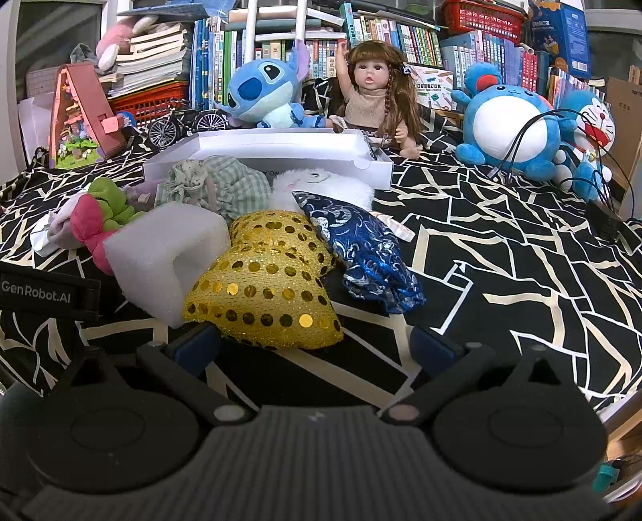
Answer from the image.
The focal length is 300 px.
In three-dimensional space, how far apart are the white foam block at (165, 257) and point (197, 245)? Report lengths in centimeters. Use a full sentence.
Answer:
The white foam block at (165, 257) and point (197, 245) are 2.0 centimeters apart.
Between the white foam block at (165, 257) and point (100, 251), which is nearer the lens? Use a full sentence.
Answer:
Of the two, point (100, 251) and the white foam block at (165, 257), the one nearest the camera is the white foam block at (165, 257).
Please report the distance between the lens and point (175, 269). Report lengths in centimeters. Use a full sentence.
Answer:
Measured from the camera, point (175, 269) is 13.9 centimeters away.
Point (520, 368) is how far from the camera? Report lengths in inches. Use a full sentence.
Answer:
Along the camera's viewing axis, point (520, 368) is 2.7 inches out.
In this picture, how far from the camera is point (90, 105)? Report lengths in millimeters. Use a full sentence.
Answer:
Point (90, 105) has a depth from the camera of 448 millimeters.
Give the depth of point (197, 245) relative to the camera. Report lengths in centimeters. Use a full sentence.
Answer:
Relative to the camera, point (197, 245) sits at a depth of 14.9 centimeters.
